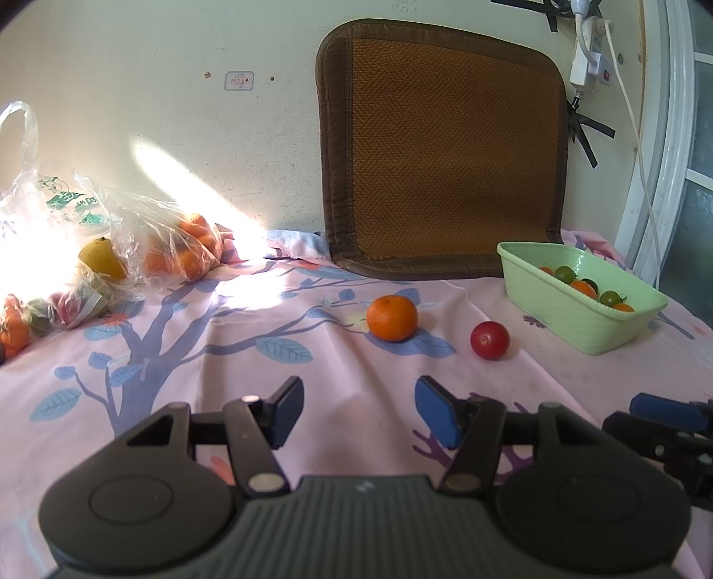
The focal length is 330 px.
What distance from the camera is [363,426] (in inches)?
6.64

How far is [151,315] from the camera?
24.3cm

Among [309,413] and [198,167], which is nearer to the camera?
[309,413]

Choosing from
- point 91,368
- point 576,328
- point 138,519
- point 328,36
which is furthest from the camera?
point 328,36

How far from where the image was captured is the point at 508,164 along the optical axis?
40.4 cm

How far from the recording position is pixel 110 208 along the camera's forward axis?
230 mm

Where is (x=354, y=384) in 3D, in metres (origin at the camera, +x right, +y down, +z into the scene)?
(-0.006, 0.047, 0.196)

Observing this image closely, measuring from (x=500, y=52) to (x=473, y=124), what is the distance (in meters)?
0.12

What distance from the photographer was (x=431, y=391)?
11.9cm

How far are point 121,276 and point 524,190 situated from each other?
0.52 metres

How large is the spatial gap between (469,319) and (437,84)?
0.945 ft

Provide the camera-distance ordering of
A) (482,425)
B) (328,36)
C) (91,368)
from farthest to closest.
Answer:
(328,36) → (91,368) → (482,425)

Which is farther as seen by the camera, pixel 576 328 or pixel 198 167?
pixel 198 167

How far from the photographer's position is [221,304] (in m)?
0.26

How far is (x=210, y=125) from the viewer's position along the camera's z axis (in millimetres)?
311

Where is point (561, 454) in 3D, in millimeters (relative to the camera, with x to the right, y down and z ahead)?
(45, 34, 61)

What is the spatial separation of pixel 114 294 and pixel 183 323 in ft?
0.29

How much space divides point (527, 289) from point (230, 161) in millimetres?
353

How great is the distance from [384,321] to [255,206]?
0.24 m

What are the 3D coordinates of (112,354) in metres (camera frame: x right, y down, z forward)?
(-0.183, 0.035, 0.189)

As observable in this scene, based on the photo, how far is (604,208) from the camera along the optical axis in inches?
20.54

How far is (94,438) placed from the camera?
12.7cm

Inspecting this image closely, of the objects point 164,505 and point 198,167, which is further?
point 198,167
